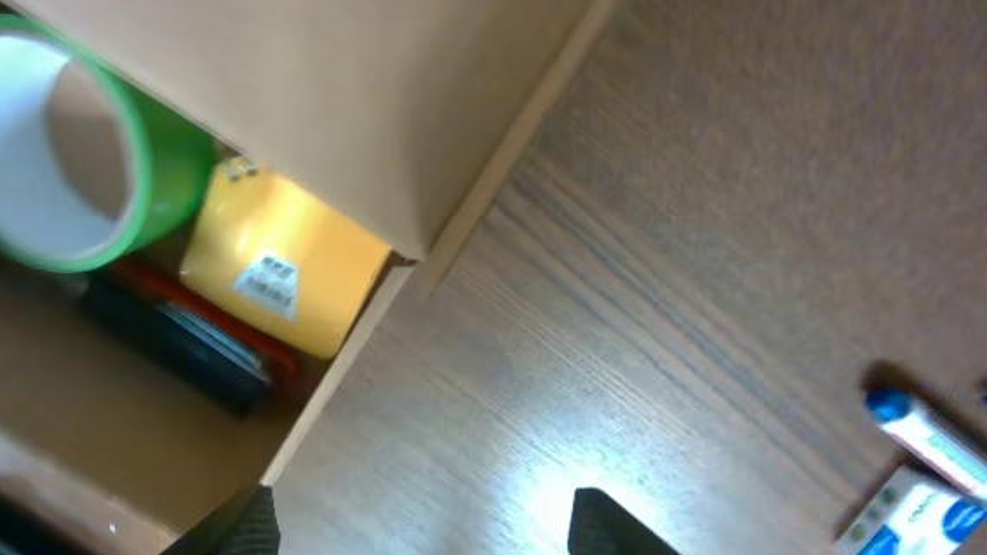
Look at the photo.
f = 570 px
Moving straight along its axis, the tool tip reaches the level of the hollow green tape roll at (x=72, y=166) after 7.5 inches.
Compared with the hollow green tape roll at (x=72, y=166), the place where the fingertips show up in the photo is lower.
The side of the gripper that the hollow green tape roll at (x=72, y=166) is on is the left.
